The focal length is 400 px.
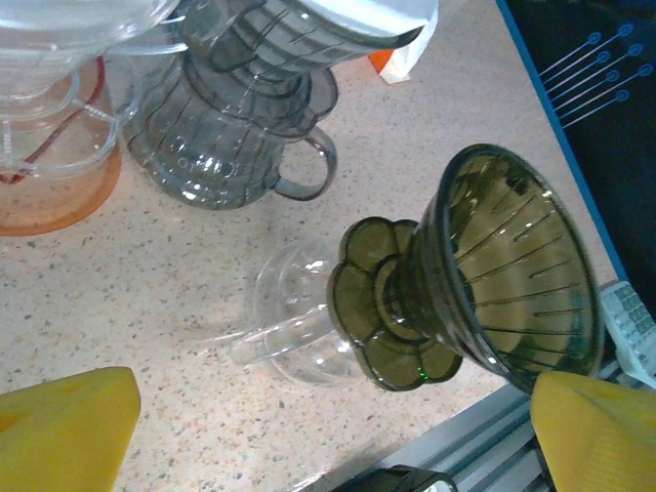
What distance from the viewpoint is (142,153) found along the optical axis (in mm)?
243

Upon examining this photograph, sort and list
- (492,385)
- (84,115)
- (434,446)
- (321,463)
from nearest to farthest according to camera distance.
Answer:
(84,115), (321,463), (434,446), (492,385)

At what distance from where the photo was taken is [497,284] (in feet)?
0.676

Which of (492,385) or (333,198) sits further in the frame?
(492,385)

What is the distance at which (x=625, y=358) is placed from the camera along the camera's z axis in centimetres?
51.5

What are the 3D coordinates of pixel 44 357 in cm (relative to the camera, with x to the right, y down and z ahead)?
(-14.6, 5.8, 20.4)

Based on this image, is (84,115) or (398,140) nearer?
(84,115)

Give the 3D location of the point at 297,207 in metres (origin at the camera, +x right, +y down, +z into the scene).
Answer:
(-0.024, -0.031, 0.324)

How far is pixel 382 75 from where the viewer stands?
443 mm

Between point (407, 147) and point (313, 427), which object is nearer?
point (313, 427)

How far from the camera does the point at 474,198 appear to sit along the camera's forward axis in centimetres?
19.0

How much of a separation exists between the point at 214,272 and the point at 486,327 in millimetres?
172

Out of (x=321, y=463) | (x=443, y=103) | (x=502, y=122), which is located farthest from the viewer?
(x=502, y=122)

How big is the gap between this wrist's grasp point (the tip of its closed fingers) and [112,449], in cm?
4.9

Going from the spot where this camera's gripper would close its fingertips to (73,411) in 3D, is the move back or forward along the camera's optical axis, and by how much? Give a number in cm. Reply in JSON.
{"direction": "back", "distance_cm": 2.1}

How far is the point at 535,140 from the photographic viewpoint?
614mm

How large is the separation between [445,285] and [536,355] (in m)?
0.080

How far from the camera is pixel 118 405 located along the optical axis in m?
0.086

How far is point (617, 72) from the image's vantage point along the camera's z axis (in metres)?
0.638

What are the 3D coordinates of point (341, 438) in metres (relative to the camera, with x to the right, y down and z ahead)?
(0.010, 0.135, 0.278)

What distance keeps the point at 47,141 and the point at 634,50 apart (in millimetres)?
795

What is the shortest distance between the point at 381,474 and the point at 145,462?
15.4 cm

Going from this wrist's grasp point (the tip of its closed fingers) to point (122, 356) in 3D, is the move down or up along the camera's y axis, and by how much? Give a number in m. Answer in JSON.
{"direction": "down", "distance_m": 0.028}

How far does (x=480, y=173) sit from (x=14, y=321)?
241 millimetres

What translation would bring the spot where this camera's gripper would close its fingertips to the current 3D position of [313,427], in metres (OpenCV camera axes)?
(-0.011, 0.090, 0.177)

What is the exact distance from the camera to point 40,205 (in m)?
0.220

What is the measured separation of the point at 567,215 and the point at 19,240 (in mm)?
284
